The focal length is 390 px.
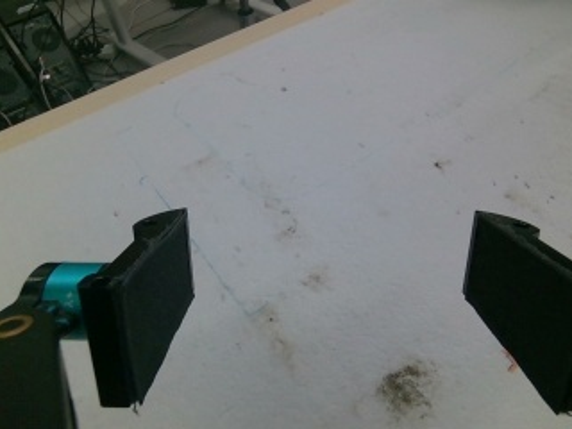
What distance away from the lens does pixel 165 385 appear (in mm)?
202

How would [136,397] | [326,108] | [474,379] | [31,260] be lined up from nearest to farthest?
[136,397] → [474,379] → [31,260] → [326,108]

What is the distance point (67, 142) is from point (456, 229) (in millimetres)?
323

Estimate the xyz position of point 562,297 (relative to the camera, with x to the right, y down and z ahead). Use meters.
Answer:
(0.050, 0.015, 0.069)

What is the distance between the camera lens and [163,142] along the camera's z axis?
1.071 feet

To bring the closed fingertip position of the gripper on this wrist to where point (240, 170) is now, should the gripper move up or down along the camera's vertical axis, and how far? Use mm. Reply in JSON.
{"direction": "up", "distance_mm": 41}

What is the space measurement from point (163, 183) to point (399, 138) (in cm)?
18.5

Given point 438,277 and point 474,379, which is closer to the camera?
point 474,379

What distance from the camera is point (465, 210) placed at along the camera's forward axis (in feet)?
0.822

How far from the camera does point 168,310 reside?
8.0 centimetres

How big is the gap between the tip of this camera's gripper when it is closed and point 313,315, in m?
0.115

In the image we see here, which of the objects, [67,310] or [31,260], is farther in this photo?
[31,260]

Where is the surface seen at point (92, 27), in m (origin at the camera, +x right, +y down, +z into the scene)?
(-0.901, -0.869, 1.804)

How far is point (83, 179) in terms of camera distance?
307mm

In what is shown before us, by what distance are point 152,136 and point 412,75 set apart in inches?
9.31

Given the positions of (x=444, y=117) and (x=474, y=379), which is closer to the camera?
(x=474, y=379)

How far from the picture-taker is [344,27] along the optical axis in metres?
0.418

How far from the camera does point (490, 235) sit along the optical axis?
0.092m

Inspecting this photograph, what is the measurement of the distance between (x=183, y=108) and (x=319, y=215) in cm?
17.7

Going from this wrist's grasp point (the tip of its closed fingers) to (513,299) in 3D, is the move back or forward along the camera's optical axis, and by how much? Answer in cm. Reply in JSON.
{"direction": "back", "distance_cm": 3.0}

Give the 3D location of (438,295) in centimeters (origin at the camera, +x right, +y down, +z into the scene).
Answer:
(8.6, 4.6, 21.6)

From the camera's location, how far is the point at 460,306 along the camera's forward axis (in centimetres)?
21.1

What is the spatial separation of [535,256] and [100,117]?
0.372m

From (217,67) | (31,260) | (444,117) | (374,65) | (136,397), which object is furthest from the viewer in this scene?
(217,67)

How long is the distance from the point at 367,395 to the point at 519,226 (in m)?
0.133

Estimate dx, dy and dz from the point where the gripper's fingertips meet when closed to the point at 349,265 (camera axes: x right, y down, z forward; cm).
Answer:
(2.7, 2.3, 12.1)

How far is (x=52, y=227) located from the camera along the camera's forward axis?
11.00 inches
